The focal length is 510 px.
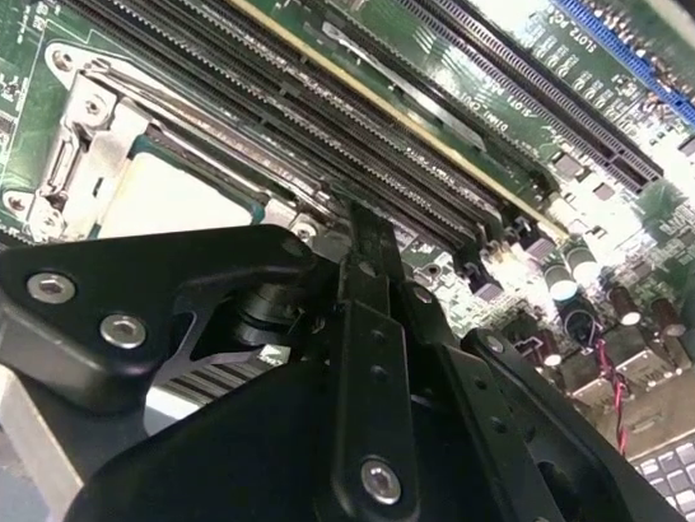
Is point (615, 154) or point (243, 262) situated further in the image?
point (615, 154)

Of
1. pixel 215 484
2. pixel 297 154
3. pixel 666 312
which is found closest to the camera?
pixel 215 484

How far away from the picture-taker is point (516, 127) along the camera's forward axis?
14.1cm

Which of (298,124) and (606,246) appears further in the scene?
(606,246)

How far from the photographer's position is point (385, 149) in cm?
14.5

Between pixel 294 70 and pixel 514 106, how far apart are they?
60 millimetres

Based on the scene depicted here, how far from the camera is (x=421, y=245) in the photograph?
16.7cm

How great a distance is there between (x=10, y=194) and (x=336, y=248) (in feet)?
0.377

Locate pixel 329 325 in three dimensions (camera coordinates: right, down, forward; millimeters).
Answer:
(-4, 13, 100)

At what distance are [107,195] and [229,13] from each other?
6.8 cm

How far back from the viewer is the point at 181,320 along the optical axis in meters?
0.091

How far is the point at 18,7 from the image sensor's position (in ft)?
0.417

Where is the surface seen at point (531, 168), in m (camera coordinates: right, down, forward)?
(0.053, -0.027, 0.147)

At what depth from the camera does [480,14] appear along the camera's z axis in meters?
0.119

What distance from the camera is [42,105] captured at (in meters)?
0.143

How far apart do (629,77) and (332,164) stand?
0.266ft

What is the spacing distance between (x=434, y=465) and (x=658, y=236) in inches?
4.87

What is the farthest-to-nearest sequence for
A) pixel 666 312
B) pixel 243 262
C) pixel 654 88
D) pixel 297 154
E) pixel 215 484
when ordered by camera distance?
pixel 666 312, pixel 297 154, pixel 654 88, pixel 243 262, pixel 215 484

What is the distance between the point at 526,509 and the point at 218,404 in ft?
0.147

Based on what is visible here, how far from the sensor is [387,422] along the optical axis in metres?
0.073

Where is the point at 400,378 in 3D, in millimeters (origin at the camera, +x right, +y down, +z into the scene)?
(9, 20, 84)

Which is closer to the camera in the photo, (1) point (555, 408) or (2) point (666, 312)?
(1) point (555, 408)

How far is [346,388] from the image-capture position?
76 millimetres
